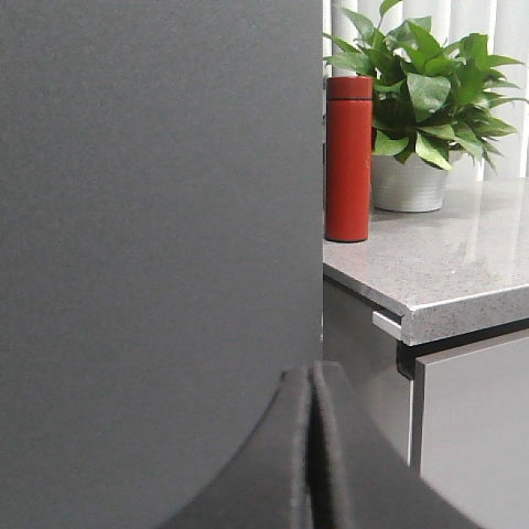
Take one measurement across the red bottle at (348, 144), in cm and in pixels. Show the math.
Physical size ≈ 23.0 cm
Edge pixels: (348, 242), (349, 76)
Size in the image = sqrt((349 - 348)^2 + (242 - 76)^2) = 166 px
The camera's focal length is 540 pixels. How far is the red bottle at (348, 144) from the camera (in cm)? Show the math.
Depth = focal length * physical size / size in the image = 540 * 23.0 / 166 = 74.8 cm
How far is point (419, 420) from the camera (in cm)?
61.1
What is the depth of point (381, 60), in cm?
97.4
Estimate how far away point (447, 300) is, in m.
0.570
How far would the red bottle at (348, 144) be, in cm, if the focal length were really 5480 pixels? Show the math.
Depth = focal length * physical size / size in the image = 5480 * 23.0 / 166 = 759.3 cm
